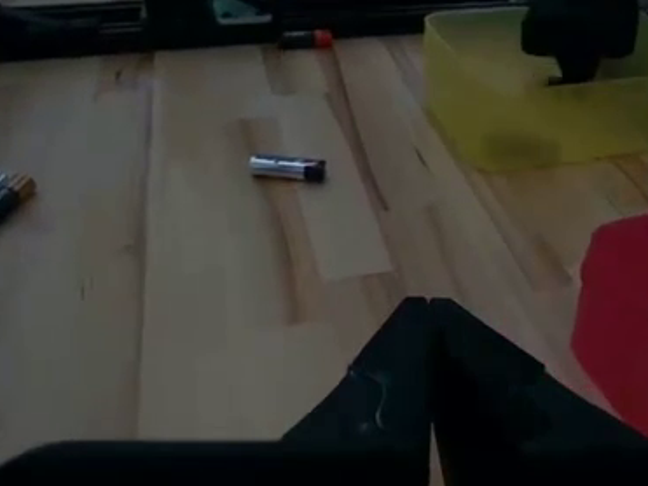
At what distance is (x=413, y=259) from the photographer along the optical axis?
0.320 meters

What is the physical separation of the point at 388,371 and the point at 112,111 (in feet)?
1.370

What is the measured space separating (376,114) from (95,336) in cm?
25.7

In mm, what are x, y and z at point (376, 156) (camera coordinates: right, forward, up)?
(37, 394, 60)

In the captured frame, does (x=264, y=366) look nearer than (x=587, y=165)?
Yes

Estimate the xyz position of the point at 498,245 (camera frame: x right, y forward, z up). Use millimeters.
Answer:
(103, 328, -2)

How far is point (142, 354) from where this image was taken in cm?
27.7

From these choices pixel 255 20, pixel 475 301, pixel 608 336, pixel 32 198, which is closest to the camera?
pixel 608 336

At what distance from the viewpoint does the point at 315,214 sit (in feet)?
1.149

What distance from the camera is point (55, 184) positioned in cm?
37.4

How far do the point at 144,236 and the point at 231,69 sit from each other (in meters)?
0.213

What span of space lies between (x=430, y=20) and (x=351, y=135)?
102 millimetres

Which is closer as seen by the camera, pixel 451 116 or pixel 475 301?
pixel 475 301

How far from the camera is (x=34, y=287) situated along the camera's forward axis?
0.309 metres

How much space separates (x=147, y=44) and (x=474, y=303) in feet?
1.238

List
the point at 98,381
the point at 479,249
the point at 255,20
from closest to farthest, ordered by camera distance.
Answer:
the point at 98,381
the point at 479,249
the point at 255,20

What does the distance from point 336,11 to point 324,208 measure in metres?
0.276

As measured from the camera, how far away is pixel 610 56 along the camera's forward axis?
1.024 feet

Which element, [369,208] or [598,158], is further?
[598,158]

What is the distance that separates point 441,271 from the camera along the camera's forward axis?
12.32 inches

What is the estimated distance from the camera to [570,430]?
58 millimetres

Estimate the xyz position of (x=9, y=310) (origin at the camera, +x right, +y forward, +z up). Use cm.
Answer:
(-15.7, 29.9, -3.4)

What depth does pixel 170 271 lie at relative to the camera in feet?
1.037
